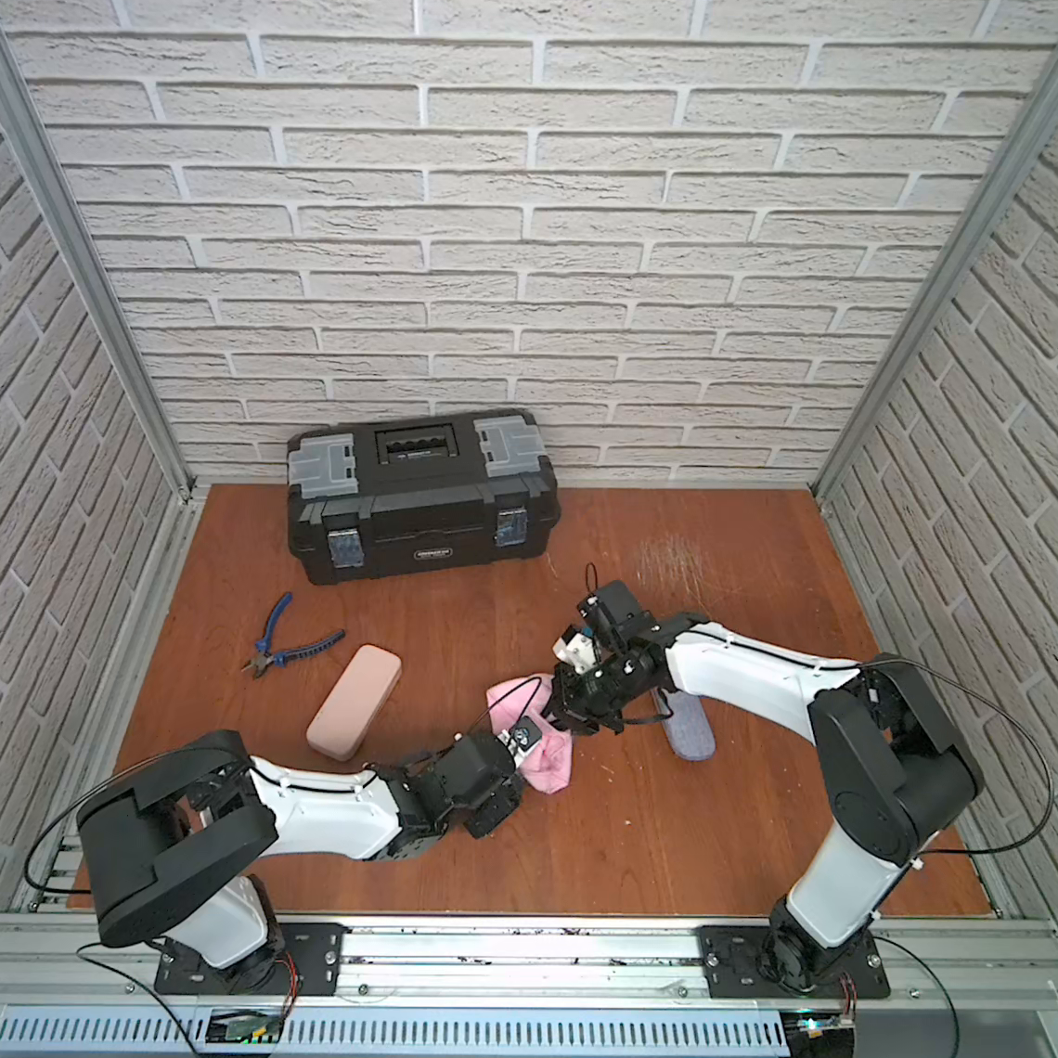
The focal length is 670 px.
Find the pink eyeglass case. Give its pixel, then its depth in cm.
(346, 721), 91.8 cm
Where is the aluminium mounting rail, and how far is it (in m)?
(980, 965), 0.773 m
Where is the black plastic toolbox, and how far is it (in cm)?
(376, 496), 97.2 cm
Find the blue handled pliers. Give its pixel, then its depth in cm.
(264, 656), 98.5 cm
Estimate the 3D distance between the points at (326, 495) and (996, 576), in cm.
89.3
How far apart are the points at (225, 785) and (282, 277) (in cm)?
74.2
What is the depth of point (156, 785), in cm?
47.1
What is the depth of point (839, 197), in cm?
87.9
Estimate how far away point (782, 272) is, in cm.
96.0
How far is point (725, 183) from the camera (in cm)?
86.7
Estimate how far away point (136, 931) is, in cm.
43.8
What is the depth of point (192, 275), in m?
0.962
